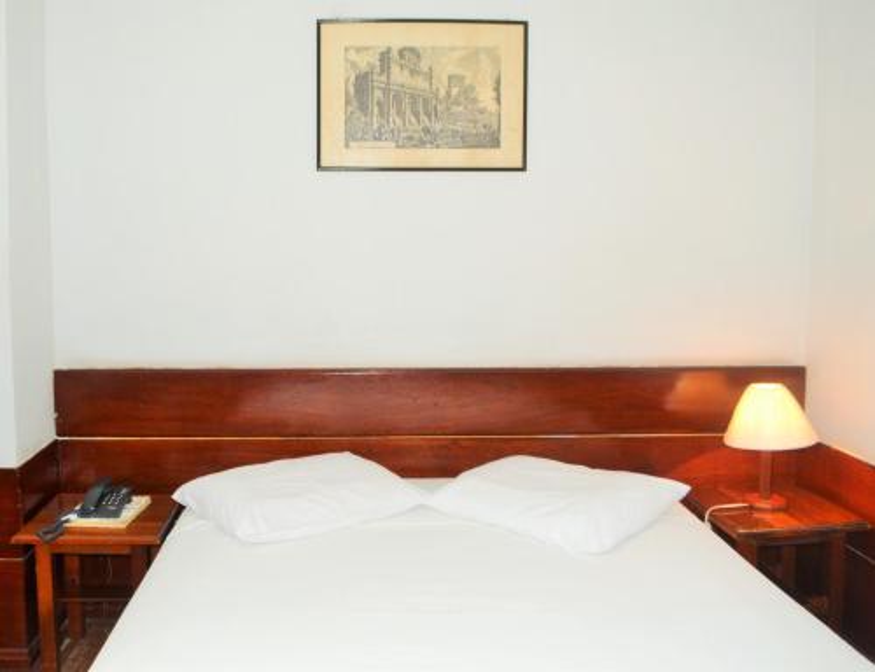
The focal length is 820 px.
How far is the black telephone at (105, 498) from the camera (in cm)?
245.7
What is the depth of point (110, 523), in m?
2.413
